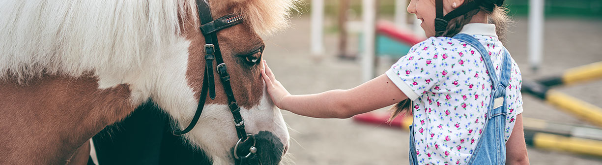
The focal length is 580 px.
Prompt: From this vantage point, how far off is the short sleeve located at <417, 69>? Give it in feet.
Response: 4.8 ft

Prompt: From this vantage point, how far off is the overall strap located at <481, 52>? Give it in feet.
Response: 4.8 ft

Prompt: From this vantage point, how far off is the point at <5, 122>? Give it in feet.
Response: 5.0 ft

